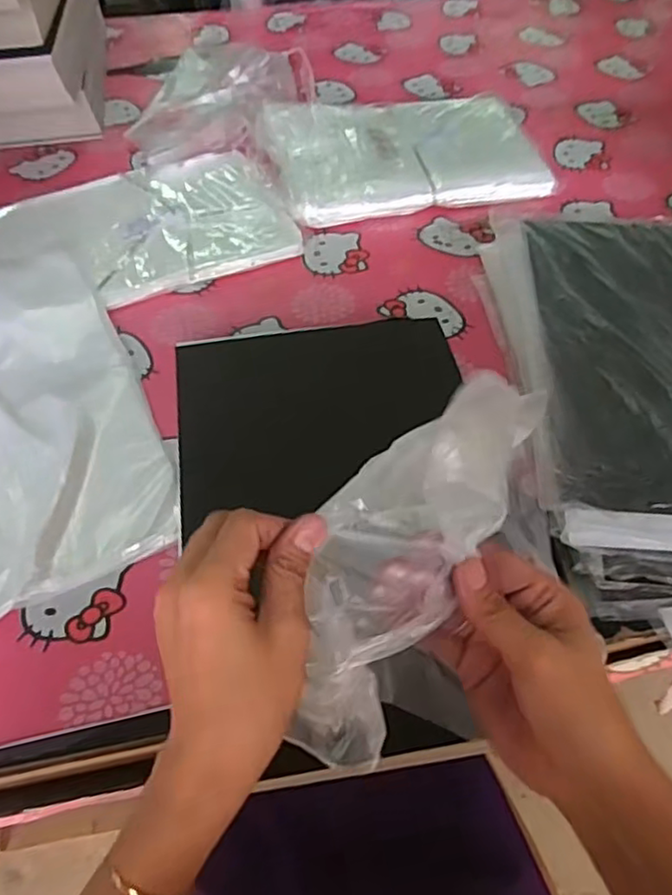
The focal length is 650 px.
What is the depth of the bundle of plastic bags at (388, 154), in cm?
83.0
